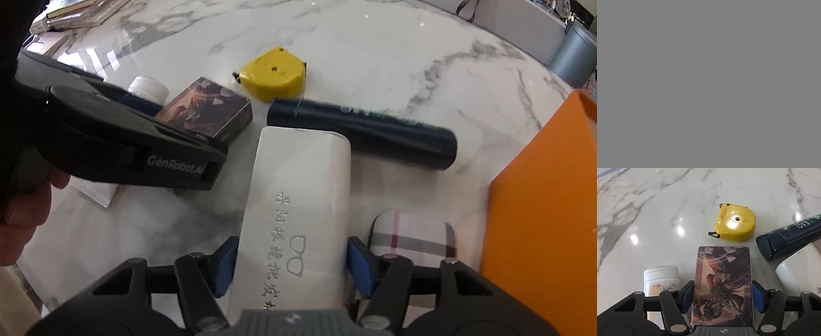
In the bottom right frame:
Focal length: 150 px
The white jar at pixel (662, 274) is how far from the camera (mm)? 144 mm
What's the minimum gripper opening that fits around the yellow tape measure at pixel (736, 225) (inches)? 1.9 in
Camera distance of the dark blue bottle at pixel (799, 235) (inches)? 6.2 in
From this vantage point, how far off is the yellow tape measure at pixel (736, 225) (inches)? 7.2 in
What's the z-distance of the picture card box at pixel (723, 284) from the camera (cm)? 13.1 cm
